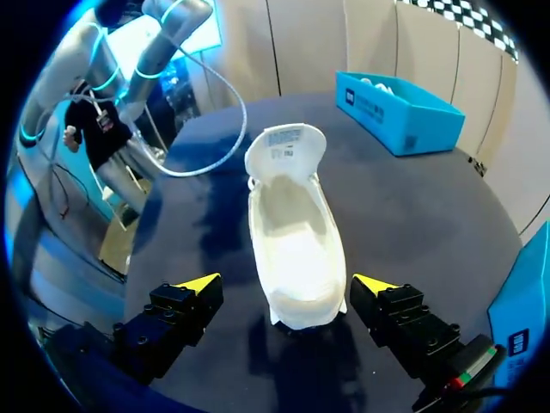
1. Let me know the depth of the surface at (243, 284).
About 0.23 meters
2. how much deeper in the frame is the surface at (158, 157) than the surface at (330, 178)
About 1.46 meters
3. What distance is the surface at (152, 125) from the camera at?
About 1.29 meters
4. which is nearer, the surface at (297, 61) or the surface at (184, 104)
The surface at (297, 61)
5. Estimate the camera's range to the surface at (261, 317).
About 0.20 meters
